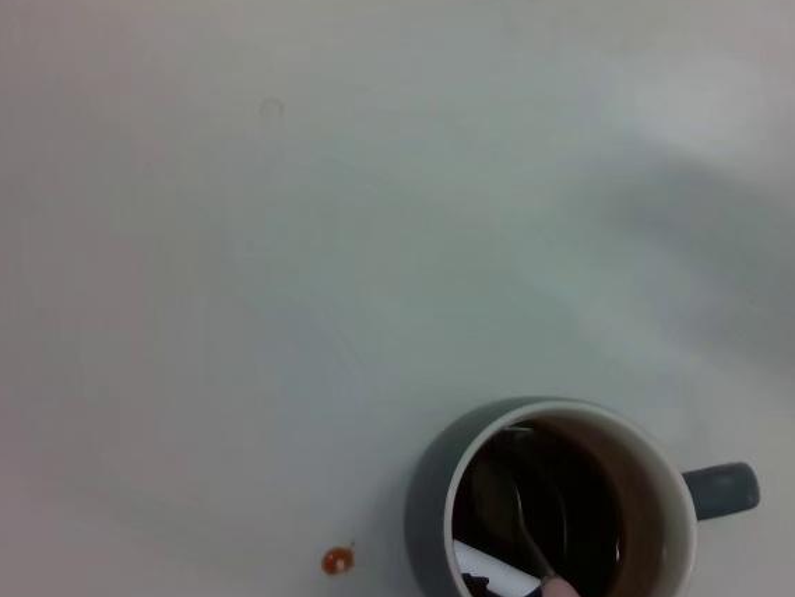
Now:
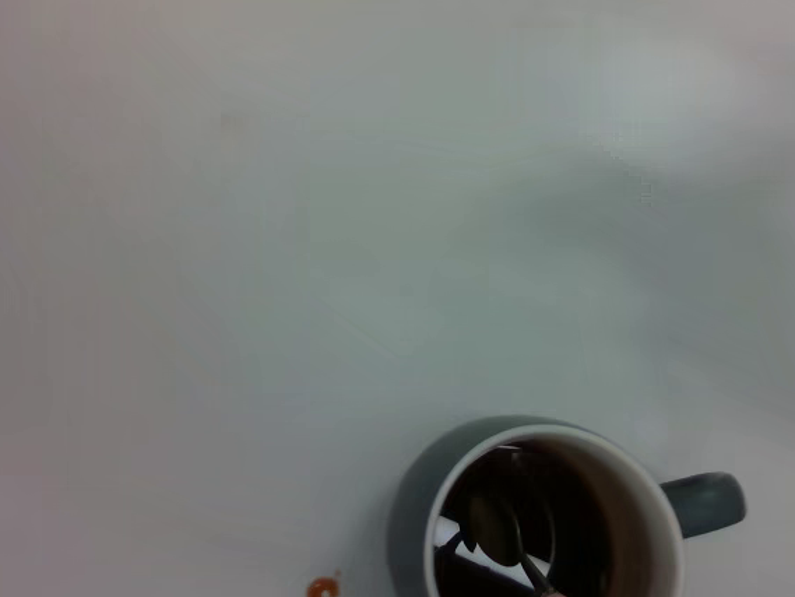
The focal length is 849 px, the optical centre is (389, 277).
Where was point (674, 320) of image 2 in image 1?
[695, 317]
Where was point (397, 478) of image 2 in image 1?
[416, 455]
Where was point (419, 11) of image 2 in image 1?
[459, 7]
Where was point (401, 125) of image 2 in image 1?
[436, 115]
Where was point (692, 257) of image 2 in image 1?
[716, 257]
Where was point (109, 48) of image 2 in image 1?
[159, 28]
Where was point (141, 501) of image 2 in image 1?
[167, 462]
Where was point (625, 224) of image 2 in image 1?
[651, 221]
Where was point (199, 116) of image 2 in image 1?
[241, 97]
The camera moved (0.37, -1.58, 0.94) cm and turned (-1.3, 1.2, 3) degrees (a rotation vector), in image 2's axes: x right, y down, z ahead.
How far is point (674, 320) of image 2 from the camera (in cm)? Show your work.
Same point in image 1: (695, 317)
Lens distortion: small
Without the rotation = (695, 317) rotated by (1.3, -1.2, -3) degrees = (676, 282)
Shift in y = 282 - 320 = -38 px
Pixels from centre = 282 - 277 = 5 px
Depth = (focal length · move down - pixels from centre · move ahead) / shift = (849 · (-1.58) - 5 · 0.94) / (-38) = (-1341.42 - 4.7) / (-38) = -1346.12 / (-38) = 35.4 cm
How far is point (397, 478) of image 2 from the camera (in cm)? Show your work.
Same point in image 1: (416, 455)
Lens distortion: small
Without the rotation = (416, 455) rotated by (1.3, -1.2, -3) degrees = (407, 434)
Shift in y = 434 - 478 = -44 px
Pixels from centre = 434 - 277 = 157 px
Depth = (focal length · move down - pixels from centre · move ahead) / shift = (849 · (-1.58) - 157 · 0.94) / (-44) = (-1341.42 - 147.58) / (-44) = -1489 / (-44) = 33.8 cm
